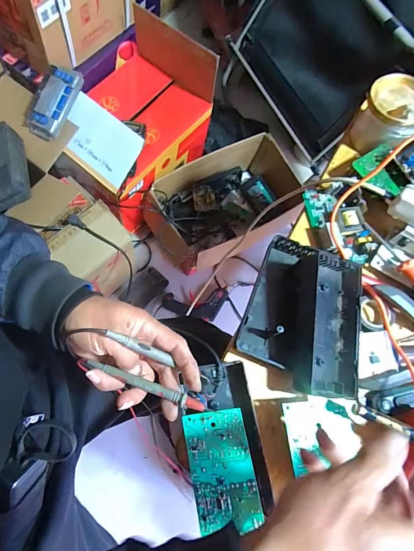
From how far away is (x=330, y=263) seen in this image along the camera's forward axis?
0.45 meters

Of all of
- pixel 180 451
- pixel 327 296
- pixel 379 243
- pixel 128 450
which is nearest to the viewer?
pixel 180 451

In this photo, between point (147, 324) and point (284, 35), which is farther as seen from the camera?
point (284, 35)

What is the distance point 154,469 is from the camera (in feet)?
2.73

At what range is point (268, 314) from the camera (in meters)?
0.46

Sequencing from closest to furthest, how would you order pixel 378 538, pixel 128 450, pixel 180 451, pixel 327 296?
1. pixel 378 538
2. pixel 180 451
3. pixel 327 296
4. pixel 128 450

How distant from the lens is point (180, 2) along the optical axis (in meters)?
1.31

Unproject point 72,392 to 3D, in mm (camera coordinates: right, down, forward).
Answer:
(-212, 182, 460)

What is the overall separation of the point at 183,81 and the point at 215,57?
13.2 cm

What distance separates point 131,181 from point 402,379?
2.194ft

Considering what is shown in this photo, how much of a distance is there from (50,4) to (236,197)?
68.6 centimetres

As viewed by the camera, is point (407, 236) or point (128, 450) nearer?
point (407, 236)

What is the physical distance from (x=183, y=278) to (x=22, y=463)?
72.1cm

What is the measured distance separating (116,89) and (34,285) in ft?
2.56

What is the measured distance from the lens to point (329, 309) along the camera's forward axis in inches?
17.79

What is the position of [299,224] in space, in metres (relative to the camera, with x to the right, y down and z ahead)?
(0.125, -0.073, 0.512)

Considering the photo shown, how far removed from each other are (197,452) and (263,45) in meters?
1.06

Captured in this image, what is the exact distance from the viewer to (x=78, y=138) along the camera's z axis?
0.76 meters

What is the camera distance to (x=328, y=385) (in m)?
0.43

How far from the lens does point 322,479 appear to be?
24.6cm

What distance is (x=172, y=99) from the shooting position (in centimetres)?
92.0

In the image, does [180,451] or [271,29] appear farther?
[271,29]

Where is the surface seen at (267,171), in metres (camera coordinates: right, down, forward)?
(0.166, -0.319, 1.069)
